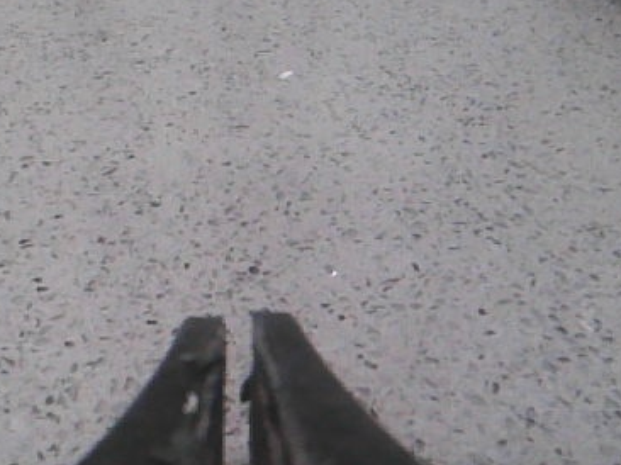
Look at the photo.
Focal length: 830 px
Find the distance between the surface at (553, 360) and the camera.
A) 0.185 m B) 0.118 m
A
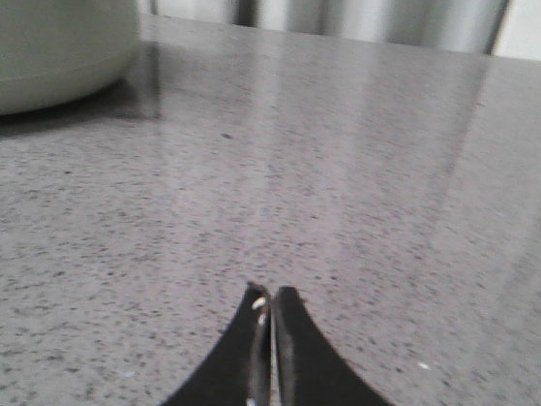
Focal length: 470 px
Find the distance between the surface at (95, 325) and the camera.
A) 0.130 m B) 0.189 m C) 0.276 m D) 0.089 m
B
